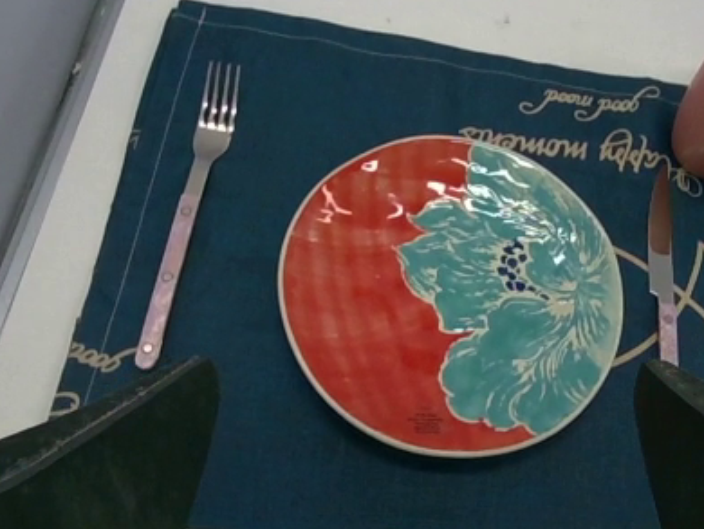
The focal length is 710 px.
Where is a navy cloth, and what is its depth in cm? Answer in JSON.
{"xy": [329, 91], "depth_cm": 50.8}
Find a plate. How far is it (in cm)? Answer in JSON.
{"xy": [450, 277], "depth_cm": 45.5}
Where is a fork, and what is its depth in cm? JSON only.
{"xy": [221, 87], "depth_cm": 49.5}
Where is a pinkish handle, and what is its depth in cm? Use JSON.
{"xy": [148, 347], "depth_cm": 41.1}
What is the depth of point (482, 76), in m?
0.536
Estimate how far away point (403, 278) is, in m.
0.449
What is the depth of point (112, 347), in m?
0.409
